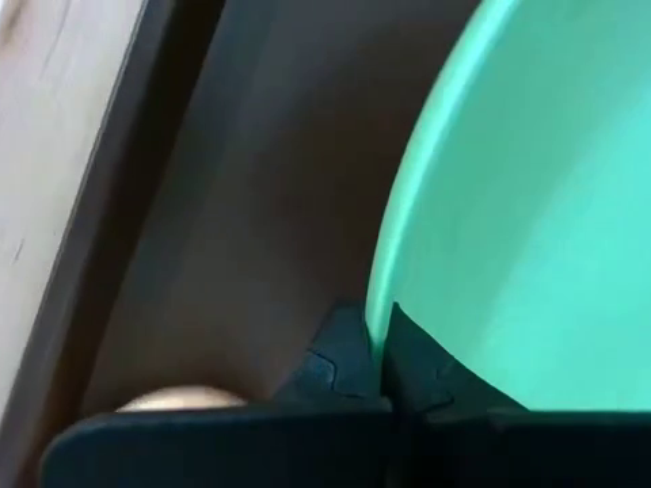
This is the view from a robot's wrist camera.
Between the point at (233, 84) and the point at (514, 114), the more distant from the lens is the point at (233, 84).
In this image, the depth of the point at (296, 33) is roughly 16cm.
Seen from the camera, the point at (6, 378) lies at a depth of 17cm.
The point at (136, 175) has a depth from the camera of 15cm.
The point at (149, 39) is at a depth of 14cm.
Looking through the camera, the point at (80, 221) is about 14cm away.
